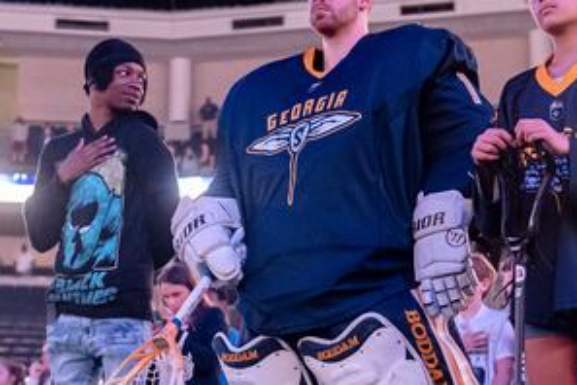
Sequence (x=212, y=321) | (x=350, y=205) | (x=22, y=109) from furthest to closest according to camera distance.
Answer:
(x=22, y=109), (x=212, y=321), (x=350, y=205)

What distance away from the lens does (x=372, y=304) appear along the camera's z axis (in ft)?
9.69

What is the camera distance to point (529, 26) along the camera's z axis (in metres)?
28.3

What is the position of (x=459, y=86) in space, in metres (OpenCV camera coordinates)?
(0.47, -0.29, 3.19)

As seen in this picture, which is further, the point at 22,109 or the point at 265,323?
the point at 22,109

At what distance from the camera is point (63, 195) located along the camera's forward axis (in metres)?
4.26

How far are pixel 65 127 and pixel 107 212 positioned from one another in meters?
27.3

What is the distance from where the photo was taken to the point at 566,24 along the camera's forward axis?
133 inches

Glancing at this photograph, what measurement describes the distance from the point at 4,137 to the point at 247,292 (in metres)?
28.6

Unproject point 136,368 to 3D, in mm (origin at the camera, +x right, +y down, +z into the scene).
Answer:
(-385, 447, 2982)

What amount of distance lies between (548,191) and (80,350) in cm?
174

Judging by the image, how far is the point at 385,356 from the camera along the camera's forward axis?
9.40ft

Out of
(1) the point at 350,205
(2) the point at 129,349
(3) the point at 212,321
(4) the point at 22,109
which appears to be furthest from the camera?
(4) the point at 22,109

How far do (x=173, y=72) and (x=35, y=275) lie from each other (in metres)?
6.46

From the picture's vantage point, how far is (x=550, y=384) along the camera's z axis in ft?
10.2

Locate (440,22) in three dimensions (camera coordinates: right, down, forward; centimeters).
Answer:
(375, -420, 2903)

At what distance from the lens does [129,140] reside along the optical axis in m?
4.23

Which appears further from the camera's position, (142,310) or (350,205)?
(142,310)

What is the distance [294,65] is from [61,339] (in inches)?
51.5

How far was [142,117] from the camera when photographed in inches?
174

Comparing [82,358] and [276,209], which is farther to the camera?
[82,358]

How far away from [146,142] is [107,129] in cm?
17

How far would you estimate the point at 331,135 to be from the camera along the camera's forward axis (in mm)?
3107
